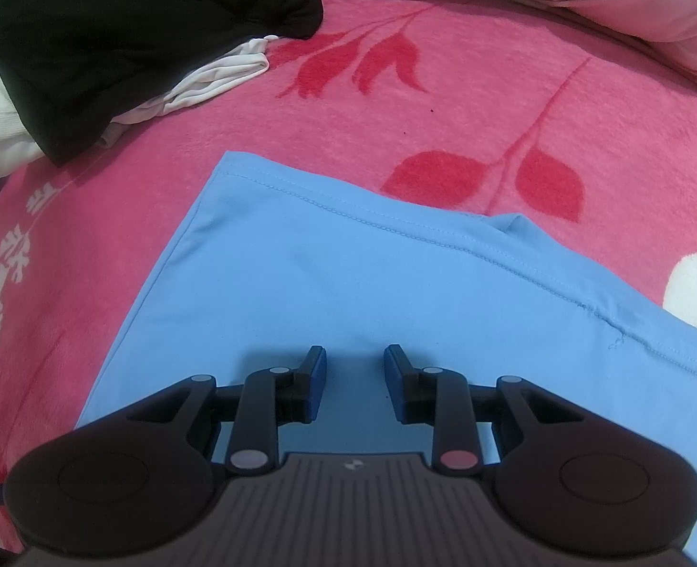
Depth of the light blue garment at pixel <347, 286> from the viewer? 0.162 metres.
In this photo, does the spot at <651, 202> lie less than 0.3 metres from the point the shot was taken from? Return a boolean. True
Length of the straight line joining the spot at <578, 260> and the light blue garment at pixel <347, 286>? 0.122 metres.
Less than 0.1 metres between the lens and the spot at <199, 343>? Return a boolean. False
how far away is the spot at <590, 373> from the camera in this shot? 0.138 metres.
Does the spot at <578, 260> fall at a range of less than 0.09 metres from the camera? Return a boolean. False
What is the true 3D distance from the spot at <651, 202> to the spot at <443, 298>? 0.170 metres.
